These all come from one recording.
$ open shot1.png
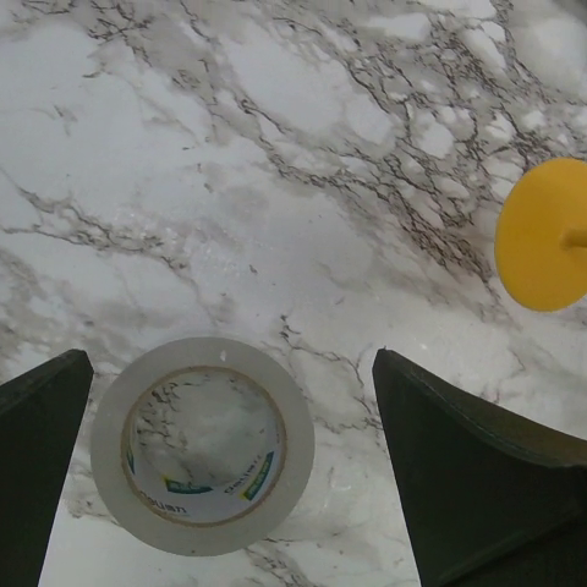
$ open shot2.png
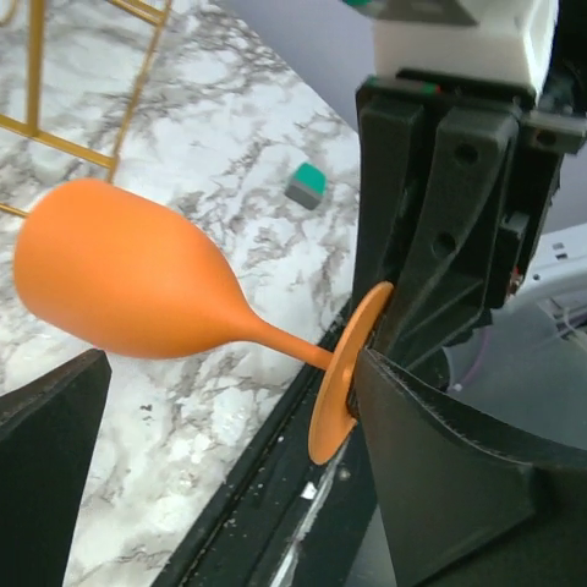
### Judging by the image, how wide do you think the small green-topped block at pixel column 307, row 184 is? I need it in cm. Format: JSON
{"value_cm": 4.7}

